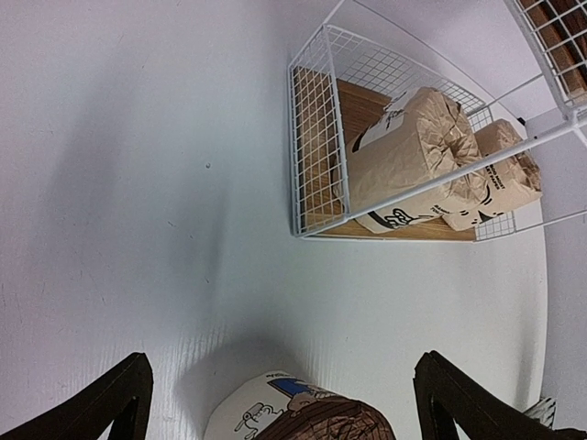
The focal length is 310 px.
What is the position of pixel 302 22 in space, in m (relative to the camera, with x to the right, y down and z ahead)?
(0.024, -0.259, 0.367)

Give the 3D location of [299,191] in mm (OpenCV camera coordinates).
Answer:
(14, -22, 297)

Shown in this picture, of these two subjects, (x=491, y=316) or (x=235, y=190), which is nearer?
(x=235, y=190)

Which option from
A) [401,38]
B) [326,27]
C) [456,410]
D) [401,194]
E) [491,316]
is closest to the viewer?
[456,410]

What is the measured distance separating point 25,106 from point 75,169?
8.8cm

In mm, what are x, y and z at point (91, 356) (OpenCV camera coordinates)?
(-150, 110, 193)

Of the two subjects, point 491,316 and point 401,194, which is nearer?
point 401,194

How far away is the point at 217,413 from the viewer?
0.698 ft

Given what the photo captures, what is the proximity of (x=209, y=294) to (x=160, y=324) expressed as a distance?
0.048m

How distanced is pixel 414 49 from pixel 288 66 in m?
0.295

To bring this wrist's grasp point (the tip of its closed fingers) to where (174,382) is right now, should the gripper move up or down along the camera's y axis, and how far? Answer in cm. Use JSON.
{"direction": "down", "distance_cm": 8.2}

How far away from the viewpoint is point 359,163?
0.264 m

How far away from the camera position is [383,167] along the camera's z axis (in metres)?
0.238

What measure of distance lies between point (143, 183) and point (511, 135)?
1.256 feet

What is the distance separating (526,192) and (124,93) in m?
0.418

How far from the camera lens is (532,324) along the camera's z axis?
475 mm

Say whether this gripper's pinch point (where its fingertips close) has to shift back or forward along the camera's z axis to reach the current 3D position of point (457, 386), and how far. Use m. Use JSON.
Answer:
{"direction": "back", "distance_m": 0.026}

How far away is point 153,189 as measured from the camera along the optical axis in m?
0.245

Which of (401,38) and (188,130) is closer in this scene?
(188,130)

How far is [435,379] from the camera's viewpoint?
0.079 meters

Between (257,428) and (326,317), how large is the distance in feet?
0.468

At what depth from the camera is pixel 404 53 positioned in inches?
17.93

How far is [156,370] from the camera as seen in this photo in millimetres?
213

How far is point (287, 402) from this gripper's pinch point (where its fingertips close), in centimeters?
10.1

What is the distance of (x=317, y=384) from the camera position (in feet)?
0.873

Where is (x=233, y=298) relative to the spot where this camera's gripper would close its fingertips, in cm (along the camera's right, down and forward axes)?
(-4.3, 1.7, 16.1)

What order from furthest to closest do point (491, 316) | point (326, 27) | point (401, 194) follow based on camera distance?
point (491, 316) > point (326, 27) > point (401, 194)
